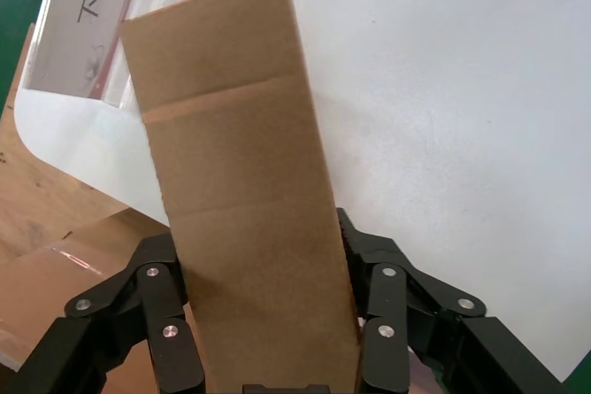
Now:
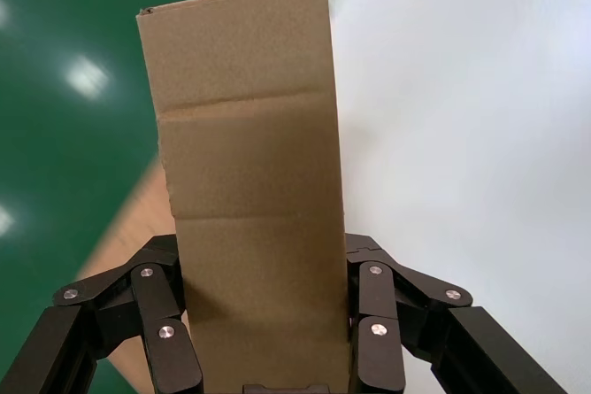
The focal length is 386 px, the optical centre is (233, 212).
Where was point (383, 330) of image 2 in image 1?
on the gripper
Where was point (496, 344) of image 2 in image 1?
on the gripper
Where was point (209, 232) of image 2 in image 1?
moved
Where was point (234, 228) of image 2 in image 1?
moved
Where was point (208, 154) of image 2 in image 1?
moved
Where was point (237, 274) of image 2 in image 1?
moved
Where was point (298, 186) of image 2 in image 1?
moved
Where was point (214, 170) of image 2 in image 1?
moved
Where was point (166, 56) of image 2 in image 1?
moved
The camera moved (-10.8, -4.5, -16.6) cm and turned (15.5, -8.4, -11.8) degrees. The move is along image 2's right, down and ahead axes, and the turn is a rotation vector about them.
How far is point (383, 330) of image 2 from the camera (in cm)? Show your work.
Match in image 1: it moves with the camera, so can't triangulate
Estimated depth ≈ 9.5 cm
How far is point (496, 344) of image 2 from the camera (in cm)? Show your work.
Match in image 1: it moves with the camera, so can't triangulate
Estimated depth ≈ 9.1 cm
